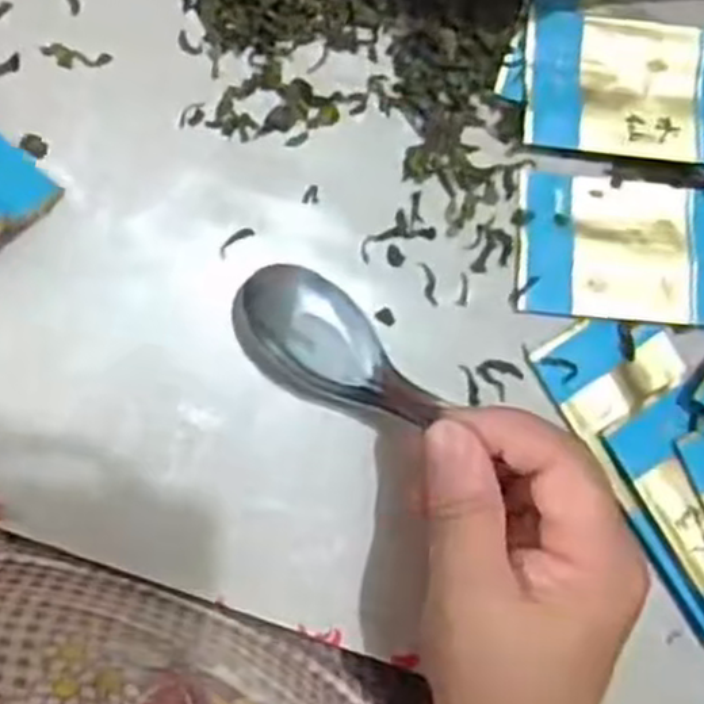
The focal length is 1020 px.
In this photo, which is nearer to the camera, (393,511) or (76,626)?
(76,626)

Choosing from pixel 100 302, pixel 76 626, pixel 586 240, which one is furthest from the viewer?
pixel 586 240

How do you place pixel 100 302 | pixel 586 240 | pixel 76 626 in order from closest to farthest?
pixel 76 626 < pixel 100 302 < pixel 586 240

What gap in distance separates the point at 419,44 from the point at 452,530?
18.1cm

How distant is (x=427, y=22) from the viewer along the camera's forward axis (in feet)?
1.228

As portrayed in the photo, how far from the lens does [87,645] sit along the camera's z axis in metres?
0.310

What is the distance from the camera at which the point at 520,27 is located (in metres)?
0.381

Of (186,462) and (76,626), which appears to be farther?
(186,462)

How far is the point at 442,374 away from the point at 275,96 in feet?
0.388

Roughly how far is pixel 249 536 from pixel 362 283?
0.098m

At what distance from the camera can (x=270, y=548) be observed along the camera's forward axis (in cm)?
36.0

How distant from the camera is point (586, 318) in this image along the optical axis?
15.07 inches

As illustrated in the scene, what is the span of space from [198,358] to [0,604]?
0.100 m

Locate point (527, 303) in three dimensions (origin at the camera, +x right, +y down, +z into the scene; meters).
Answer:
(0.065, -0.018, 0.380)

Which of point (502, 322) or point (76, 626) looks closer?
point (76, 626)

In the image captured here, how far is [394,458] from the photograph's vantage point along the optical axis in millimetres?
369

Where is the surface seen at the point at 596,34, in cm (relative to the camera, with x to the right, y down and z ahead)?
(9.4, -12.3, 38.6)

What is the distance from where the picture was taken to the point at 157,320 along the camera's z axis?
35.3 centimetres

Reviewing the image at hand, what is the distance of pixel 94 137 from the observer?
352mm

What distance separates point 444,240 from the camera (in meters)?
0.378

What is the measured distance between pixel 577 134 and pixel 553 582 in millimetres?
170

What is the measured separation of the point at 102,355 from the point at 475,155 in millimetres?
156

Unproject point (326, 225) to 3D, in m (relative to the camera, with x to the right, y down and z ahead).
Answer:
(-0.009, -0.046, 0.368)
